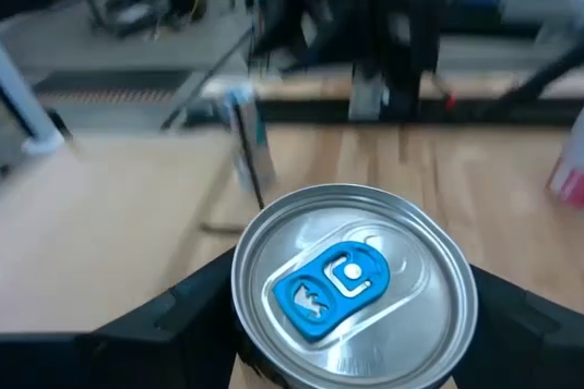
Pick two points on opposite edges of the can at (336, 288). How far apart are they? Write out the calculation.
True span ≈ 5.2 cm
Endpoints: (231, 288), (475, 288)
Span in the image = 475 - 231 = 244 px
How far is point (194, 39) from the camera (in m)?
3.432
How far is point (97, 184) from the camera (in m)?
0.304
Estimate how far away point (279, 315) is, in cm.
7.1
